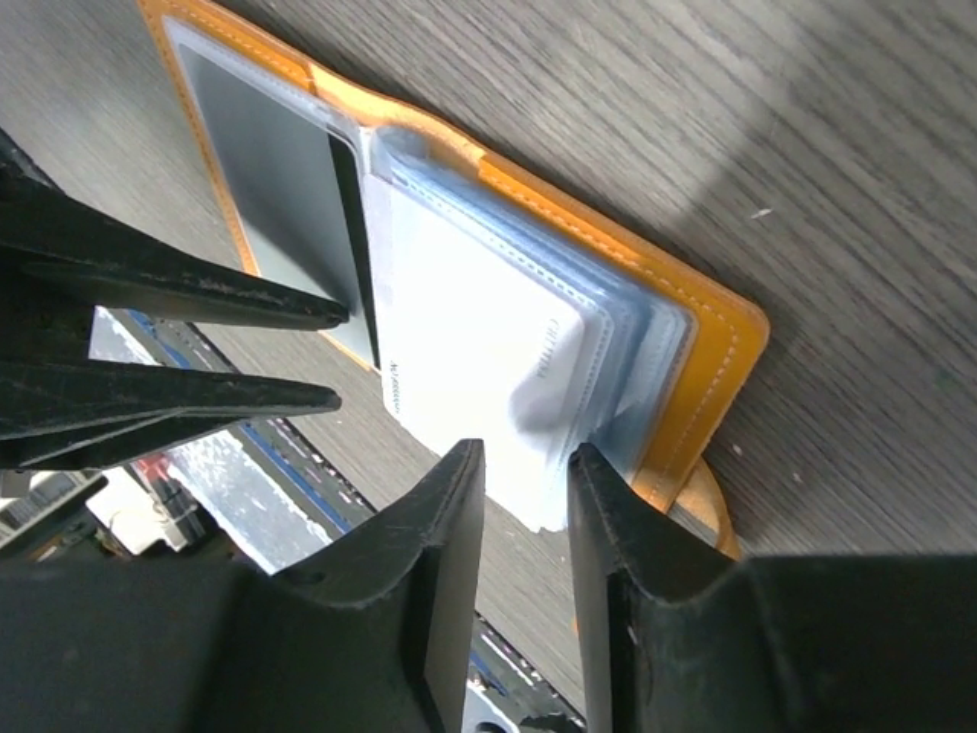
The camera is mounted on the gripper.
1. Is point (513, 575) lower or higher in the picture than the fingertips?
lower
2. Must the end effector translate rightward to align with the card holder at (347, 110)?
no
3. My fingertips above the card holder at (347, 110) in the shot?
no
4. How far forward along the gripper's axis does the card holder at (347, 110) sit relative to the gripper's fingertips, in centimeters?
4.0 centimeters
